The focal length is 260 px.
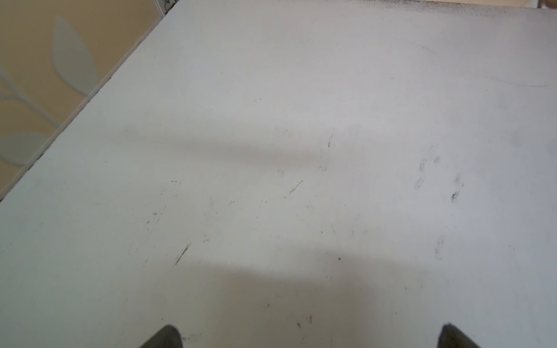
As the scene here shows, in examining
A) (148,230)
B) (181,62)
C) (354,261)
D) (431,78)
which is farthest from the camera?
(181,62)

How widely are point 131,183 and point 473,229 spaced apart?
0.237 m

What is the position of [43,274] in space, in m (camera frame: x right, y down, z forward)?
(-0.139, 0.057, 0.170)

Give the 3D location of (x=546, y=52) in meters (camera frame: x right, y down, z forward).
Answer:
(0.272, -0.115, 0.235)

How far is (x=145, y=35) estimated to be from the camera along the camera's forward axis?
1.351 feet

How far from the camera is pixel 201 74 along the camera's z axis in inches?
10.66

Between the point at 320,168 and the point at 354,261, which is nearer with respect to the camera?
the point at 354,261

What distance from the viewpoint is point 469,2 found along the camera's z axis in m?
0.323

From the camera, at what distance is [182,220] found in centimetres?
17.9

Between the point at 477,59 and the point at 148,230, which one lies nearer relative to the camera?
the point at 148,230

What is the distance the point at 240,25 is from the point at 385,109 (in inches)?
7.90

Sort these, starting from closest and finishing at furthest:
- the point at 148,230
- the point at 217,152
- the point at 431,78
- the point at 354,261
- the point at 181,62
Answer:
the point at 354,261 → the point at 148,230 → the point at 217,152 → the point at 431,78 → the point at 181,62

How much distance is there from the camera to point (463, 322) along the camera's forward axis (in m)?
0.119

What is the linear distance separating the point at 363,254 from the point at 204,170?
127mm

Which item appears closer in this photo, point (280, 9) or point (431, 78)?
point (431, 78)

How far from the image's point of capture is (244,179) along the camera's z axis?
19.1 cm

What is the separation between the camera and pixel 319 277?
14.4 centimetres

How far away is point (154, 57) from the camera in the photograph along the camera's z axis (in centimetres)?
29.6

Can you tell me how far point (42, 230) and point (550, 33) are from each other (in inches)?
19.14

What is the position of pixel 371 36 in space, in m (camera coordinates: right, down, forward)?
(0.104, -0.140, 0.281)

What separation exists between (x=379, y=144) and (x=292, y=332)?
13.9cm

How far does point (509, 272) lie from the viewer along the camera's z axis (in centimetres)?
12.9

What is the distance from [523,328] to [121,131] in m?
0.304
